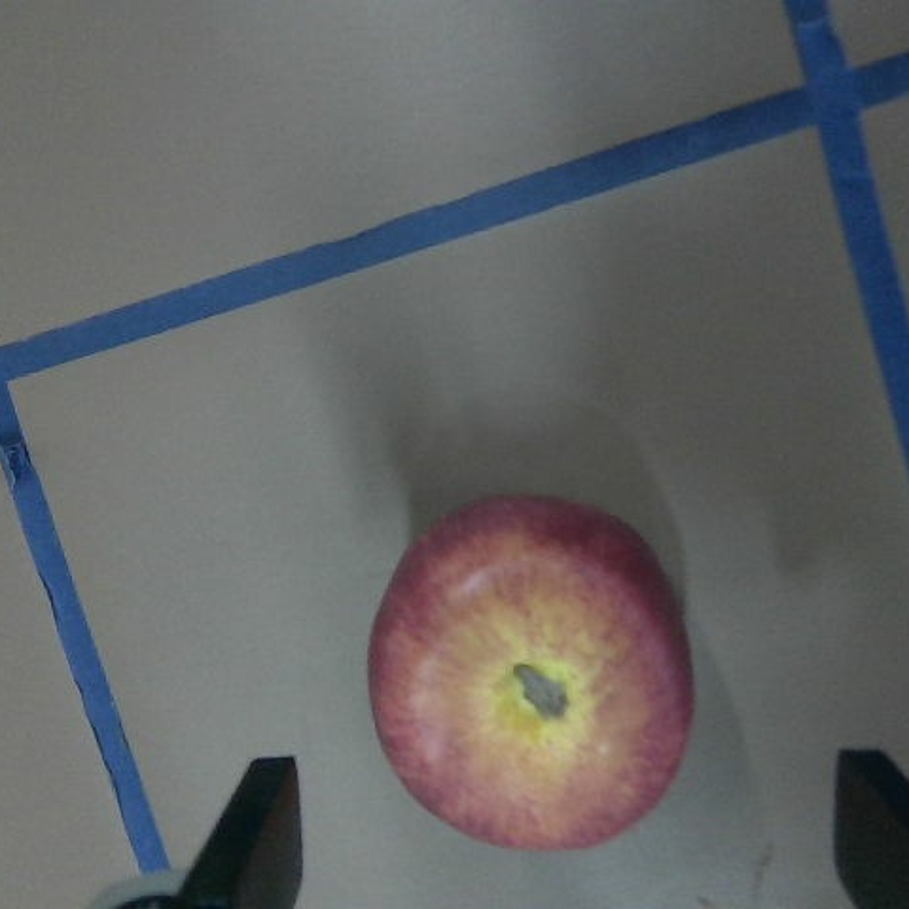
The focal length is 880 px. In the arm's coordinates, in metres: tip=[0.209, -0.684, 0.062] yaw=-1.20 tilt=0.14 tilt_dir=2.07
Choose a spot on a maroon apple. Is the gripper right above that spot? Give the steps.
Maroon apple: at (533, 692)
Spot straight below the gripper: (569, 712)
Gap right in the picture ≈ -0.008 m
Gap up in the picture ≈ 0.004 m
Picture right, in the arm's axes = (cos(yaw), sin(yaw)) = (cos(-1.20), sin(-1.20)) = (0.362, -0.932)
Picture up, in the arm's axes = (-sin(yaw), cos(yaw)) = (0.932, 0.362)
Move = gap right * picture right + gap up * picture up = -0.008 * (0.362, -0.932) + 0.004 * (0.932, 0.362) = (0.001, 0.009) m
New position = tip + move = (0.209, -0.684) + (0.001, 0.009) = (0.210, -0.675) m
Distance to move = sqrt(0.001^2 + 0.009^2) = 0.009 m
Lined up (within 0.02 m)? 0.009 < 0.02, so yes
